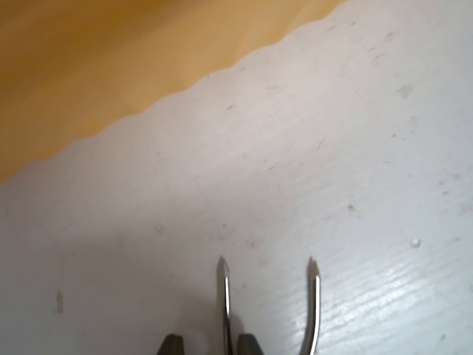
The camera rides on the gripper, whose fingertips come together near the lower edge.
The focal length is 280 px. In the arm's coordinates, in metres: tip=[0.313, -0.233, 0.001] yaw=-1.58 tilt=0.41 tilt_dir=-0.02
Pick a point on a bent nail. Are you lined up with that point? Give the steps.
Bent nail: pixel (312, 325)
Spot straight below the gripper: (212, 346)
Offset right in the picture: about 0.032 m
Offset up in the picture: about 0.010 m
Picture right, in the arm's axes = (cos(yaw), sin(yaw)) = (cos(-1.58), sin(-1.58)) = (-0.009, -1.000)
Picture up, in the arm's axes = (-sin(yaw), cos(yaw)) = (1.000, -0.009)
Move = offset right * picture right + offset up * picture up = 0.032 * (-0.009, -1.000) + 0.010 * (1.000, -0.009) = (0.010, -0.032) m
New position = tip + move = (0.313, -0.233) + (0.010, -0.032) = (0.323, -0.265) m
Length of the move = sqrt(0.010^2 + (-0.032)^2) = 0.034 m
Lined up (within 0.02 m)? 0.034 >= 0.02, so no
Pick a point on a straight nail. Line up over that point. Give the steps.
Straight nail: pixel (225, 299)
Spot straight below the gripper: (212, 346)
Offset right in the picture: about 0.004 m
Offset up in the picture: about 0.018 m
Picture right, in the arm's axes = (cos(yaw), sin(yaw)) = (cos(-1.58), sin(-1.58)) = (-0.009, -1.000)
Picture up, in the arm's axes = (-sin(yaw), cos(yaw)) = (1.000, -0.009)
Move = offset right * picture right + offset up * picture up = 0.004 * (-0.009, -1.000) + 0.018 * (1.000, -0.009) = (0.018, -0.004) m
New position = tip + move = (0.313, -0.233) + (0.018, -0.004) = (0.331, -0.237) m
Length of the move = sqrt(0.018^2 + (-0.004)^2) = 0.018 m
Lined up before the move (within 0.02 m)? 0.018 < 0.02, so yes
